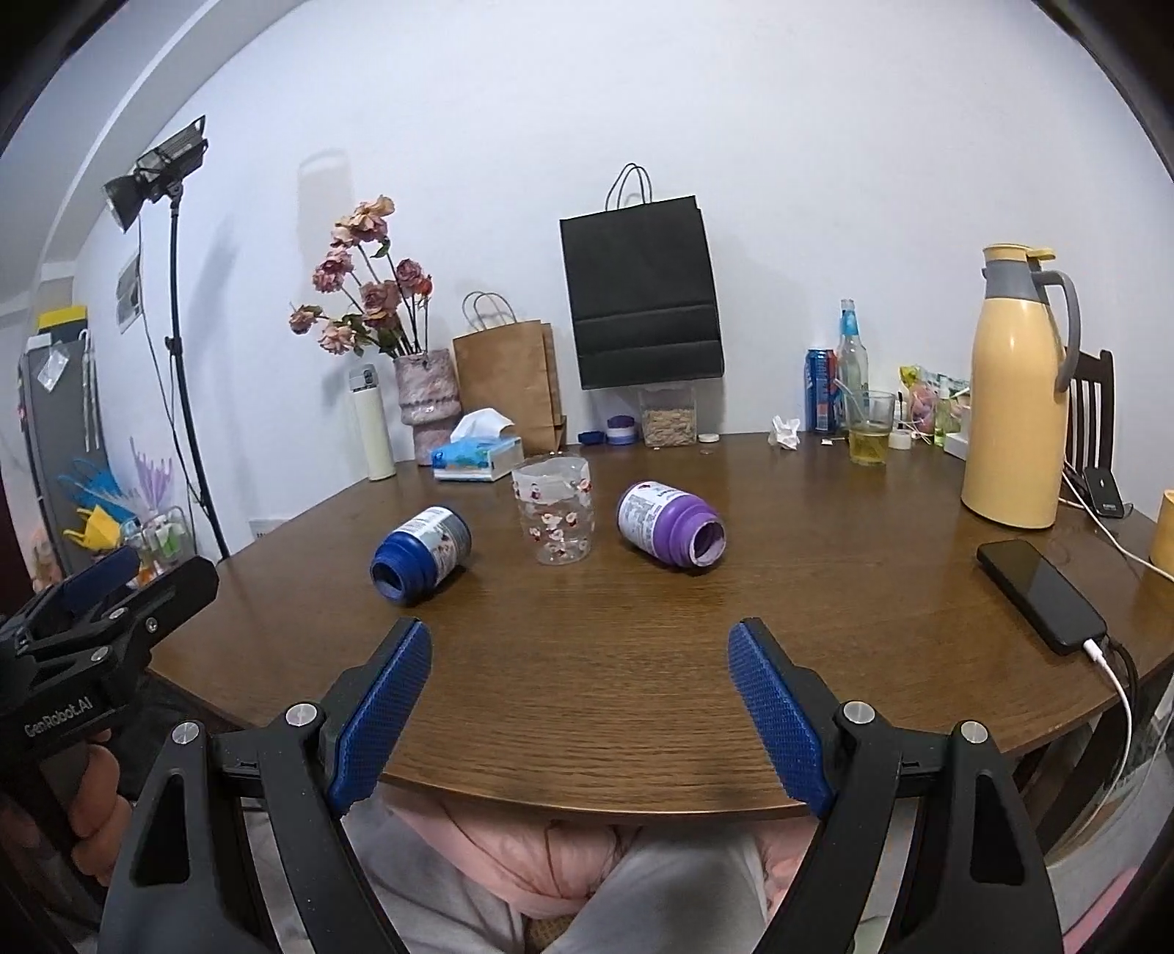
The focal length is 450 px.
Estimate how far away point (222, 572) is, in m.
0.475
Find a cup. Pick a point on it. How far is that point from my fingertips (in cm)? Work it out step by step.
Where the fingertips would meet: at (584, 622), depth ≈ 12.9 cm
Cup: at (555, 508), depth ≈ 38.8 cm
Ahead = object depth - fingertip depth = 38.8 - 12.9 = 25.9 cm
Right of the fingertips ≈ -2.3 cm
Down from the fingertips ≈ -2.7 cm
Distance = sqrt(ahead^2 + right^2 + down^2) = sqrt(25.9^2 + (-2.3)^2 + (-2.7)^2) = 26.1 cm
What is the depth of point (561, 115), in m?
0.679
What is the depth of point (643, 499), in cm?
38.9
